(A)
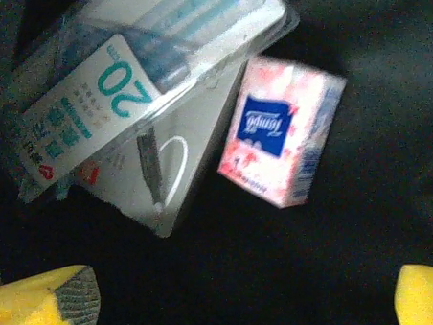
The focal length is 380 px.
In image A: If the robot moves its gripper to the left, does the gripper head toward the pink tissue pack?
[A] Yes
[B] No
B
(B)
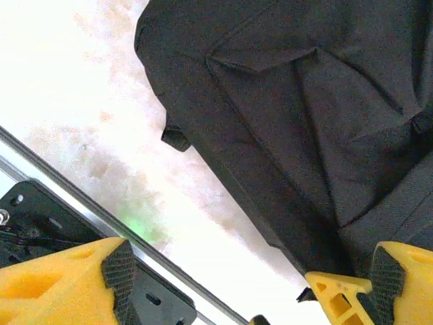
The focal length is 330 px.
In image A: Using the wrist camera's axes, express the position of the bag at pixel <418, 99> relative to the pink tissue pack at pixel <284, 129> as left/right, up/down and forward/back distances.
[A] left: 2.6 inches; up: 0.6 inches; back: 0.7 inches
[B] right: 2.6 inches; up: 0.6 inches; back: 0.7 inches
B
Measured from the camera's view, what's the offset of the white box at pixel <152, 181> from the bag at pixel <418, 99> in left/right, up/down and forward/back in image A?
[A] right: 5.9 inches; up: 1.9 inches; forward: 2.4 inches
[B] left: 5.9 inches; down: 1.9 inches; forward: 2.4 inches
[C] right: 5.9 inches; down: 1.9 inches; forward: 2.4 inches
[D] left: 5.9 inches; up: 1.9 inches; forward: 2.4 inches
B
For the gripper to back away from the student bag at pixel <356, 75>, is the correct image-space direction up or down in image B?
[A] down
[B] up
A
